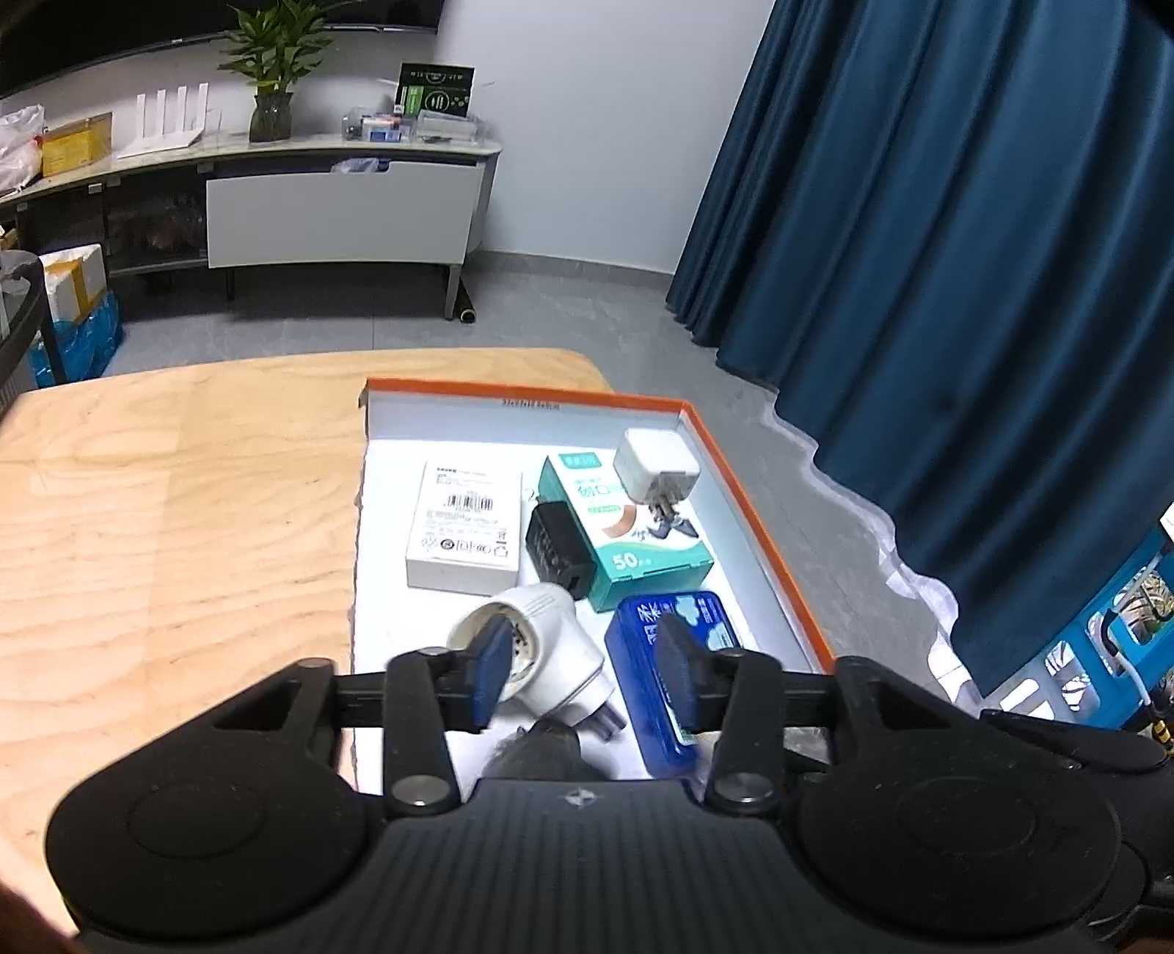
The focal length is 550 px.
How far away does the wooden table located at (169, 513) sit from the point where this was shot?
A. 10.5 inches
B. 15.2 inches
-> A
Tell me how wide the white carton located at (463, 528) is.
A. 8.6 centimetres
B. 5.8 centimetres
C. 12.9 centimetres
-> B
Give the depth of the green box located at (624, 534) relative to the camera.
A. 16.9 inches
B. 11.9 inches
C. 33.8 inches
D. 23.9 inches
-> B
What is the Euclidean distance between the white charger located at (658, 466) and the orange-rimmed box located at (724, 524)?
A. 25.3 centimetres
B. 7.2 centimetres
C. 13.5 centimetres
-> B
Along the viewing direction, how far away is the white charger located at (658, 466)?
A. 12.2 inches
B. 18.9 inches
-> A
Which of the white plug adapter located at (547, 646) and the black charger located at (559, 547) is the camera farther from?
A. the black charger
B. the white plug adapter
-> A
